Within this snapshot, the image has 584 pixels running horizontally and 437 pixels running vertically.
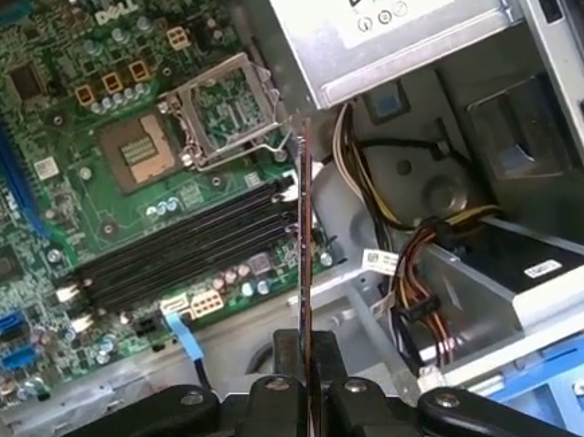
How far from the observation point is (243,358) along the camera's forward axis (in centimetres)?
36.4

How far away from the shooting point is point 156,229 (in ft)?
1.095

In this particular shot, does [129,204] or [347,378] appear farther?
[129,204]

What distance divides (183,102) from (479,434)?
26.6 centimetres

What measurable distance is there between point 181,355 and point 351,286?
12.4 centimetres

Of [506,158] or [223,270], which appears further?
[223,270]

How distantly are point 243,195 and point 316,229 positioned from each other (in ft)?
0.167

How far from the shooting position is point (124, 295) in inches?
13.12

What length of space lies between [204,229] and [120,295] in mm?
68

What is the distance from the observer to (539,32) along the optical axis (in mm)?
181

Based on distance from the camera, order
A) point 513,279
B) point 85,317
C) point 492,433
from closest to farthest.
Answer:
point 492,433
point 513,279
point 85,317

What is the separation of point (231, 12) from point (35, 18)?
12.2 cm

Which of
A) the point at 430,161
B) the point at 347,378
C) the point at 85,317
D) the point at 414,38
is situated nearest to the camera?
the point at 347,378

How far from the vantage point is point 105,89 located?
320mm

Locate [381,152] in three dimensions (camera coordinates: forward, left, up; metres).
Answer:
(0.345, -0.058, 0.043)

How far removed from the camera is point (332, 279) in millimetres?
353

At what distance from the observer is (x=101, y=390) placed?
0.357 m

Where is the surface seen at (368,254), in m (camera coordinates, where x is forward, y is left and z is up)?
(0.321, -0.045, -0.021)

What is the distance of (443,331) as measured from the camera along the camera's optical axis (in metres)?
0.336

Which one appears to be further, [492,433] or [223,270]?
[223,270]

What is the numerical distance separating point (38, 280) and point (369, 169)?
0.225 meters

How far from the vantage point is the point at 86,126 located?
0.323 m

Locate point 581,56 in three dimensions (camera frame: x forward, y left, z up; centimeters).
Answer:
(18.3, -10.0, 5.6)
